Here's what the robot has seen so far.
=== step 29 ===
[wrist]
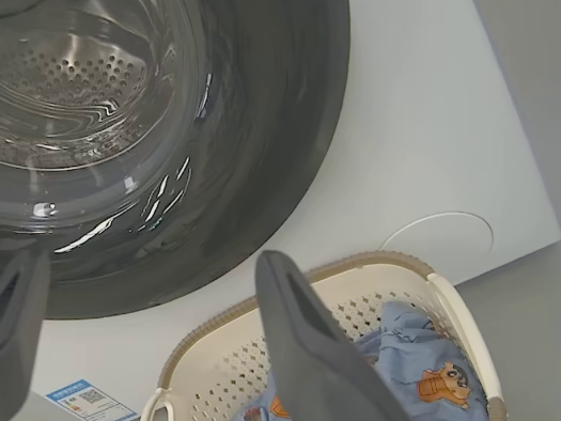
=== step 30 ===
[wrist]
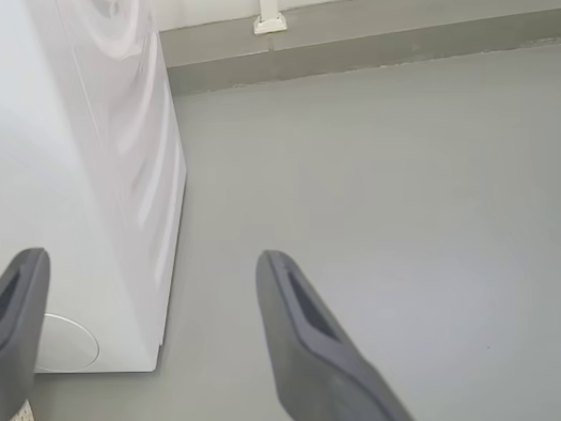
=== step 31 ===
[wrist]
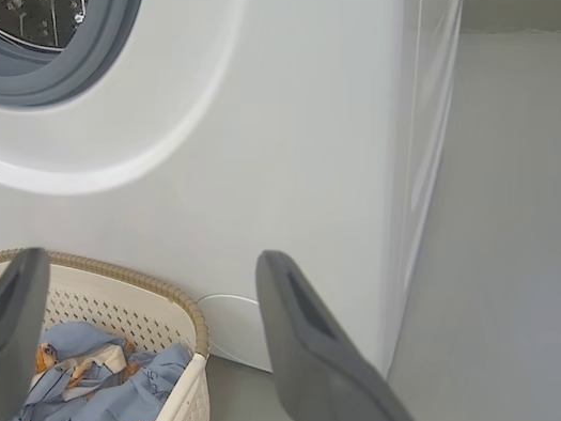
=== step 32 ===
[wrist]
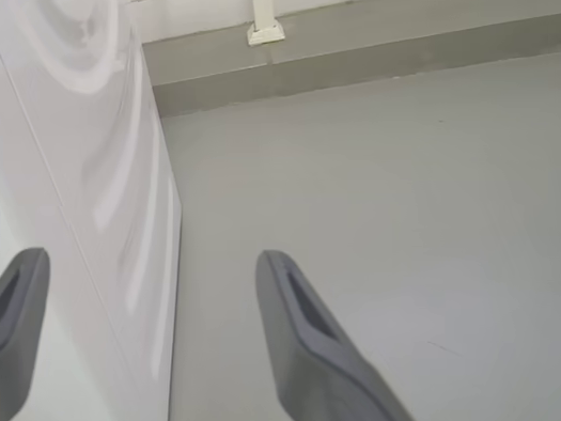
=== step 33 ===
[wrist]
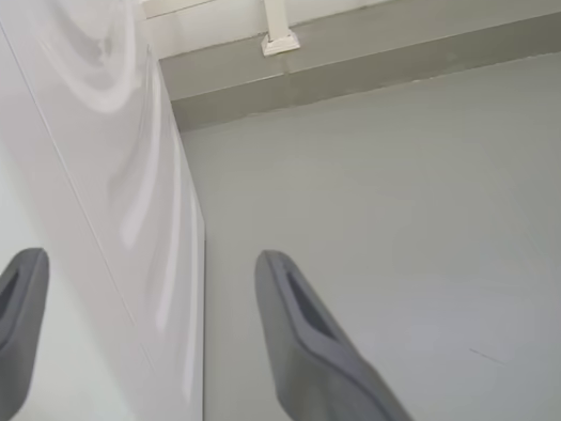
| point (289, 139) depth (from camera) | 991 mm. |
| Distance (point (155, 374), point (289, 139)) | 656 mm. |
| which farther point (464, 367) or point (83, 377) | Point (464, 367). |
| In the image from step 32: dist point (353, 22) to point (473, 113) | 347 mm. |
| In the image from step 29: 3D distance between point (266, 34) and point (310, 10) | 31 mm. |
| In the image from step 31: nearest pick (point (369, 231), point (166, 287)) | Point (369, 231). |
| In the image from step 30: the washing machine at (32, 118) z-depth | 381 mm. |
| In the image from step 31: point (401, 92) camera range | 302 mm. |
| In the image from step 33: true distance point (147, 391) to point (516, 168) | 641 mm. |
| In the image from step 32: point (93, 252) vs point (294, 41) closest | Point (93, 252). |
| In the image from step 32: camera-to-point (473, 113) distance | 953 mm. |
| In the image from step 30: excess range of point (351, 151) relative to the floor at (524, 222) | 176 mm. |
